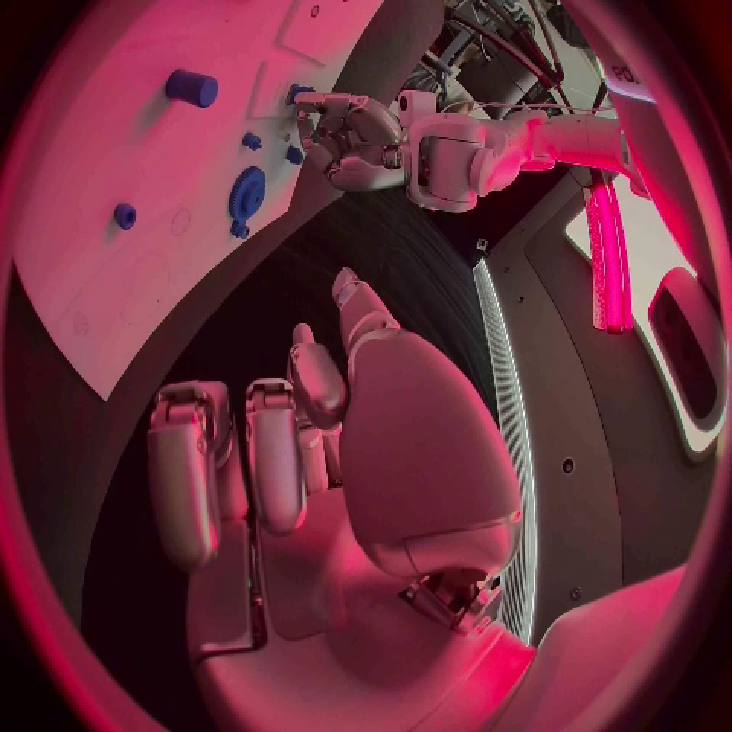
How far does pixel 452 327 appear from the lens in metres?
1.40

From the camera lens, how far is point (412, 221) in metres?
1.89

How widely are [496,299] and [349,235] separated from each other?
185.2cm

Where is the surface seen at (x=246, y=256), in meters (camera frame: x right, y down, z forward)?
(-0.207, -0.159, 0.319)

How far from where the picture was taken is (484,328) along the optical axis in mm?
1910

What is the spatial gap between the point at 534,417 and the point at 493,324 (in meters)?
0.99

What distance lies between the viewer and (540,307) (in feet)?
4.65

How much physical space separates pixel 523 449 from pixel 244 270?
167.4cm

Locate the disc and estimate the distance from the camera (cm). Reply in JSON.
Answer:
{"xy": [244, 192], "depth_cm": 18.8}

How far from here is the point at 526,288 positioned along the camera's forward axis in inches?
64.11

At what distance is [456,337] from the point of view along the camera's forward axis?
137.9 cm

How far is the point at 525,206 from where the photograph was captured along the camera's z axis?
1.88 metres

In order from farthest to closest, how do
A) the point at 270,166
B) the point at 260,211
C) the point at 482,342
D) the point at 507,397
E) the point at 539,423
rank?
the point at 482,342, the point at 507,397, the point at 539,423, the point at 260,211, the point at 270,166

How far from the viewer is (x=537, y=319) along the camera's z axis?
141.1 centimetres

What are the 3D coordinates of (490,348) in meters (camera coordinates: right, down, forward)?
(1.282, -0.139, 1.787)

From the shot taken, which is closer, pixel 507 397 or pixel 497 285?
pixel 507 397

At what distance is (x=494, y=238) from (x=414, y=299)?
7.335ft

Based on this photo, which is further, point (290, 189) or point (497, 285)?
point (497, 285)
